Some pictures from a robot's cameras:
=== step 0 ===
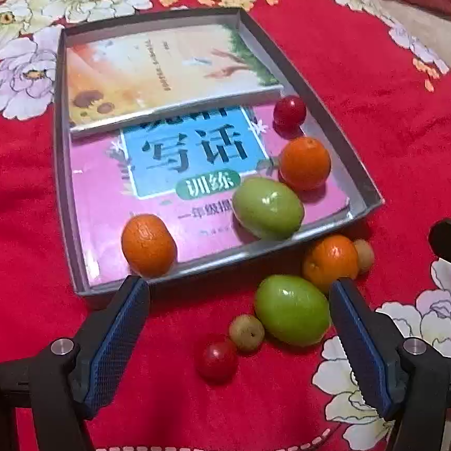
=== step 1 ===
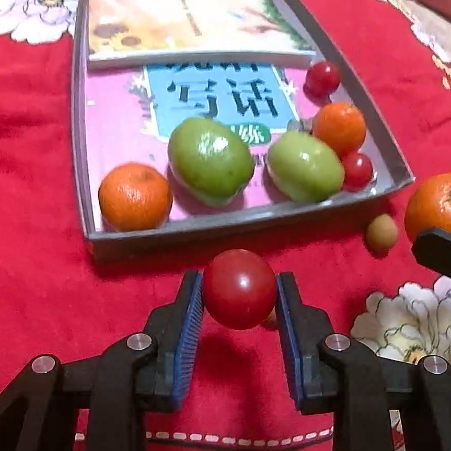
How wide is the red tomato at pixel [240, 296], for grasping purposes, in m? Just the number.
0.026
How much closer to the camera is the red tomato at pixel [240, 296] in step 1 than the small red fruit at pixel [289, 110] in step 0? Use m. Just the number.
0.173
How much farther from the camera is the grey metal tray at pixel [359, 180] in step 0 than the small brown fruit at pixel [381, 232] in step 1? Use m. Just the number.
0.038
